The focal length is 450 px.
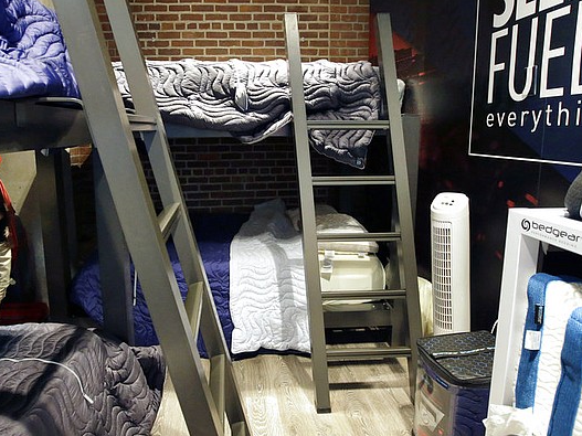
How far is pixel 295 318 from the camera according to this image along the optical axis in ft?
7.51

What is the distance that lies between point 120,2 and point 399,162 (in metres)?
1.33

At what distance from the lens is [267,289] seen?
2.29 meters

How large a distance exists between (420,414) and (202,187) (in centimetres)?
250

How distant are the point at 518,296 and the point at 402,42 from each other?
2.07 meters

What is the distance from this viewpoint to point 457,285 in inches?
74.4

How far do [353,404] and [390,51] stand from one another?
1569 millimetres

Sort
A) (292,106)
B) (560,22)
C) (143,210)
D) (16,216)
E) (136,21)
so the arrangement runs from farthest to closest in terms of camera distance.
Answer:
(136,21)
(16,216)
(292,106)
(560,22)
(143,210)

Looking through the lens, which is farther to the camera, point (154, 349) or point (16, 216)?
point (16, 216)

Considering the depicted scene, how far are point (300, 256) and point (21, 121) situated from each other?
163 centimetres

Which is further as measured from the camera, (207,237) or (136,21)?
(136,21)

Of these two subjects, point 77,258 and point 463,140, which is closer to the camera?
point 463,140

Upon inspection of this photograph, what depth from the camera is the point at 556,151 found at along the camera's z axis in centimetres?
150

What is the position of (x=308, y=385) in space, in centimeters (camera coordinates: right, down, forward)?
(7, 75, 207)

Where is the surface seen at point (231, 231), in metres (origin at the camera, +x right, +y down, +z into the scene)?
(-0.40, 0.08, 2.93)

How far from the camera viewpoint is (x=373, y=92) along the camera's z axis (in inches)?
87.2

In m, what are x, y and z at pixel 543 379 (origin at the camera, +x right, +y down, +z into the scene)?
(0.51, 0.33, 0.97)

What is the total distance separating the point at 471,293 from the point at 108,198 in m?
1.60

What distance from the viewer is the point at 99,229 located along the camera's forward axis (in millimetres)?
1515

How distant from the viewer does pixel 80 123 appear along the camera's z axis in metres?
1.23

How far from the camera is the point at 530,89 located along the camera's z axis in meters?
1.60

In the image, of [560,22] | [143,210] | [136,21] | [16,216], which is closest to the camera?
[143,210]

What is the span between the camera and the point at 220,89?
2138mm
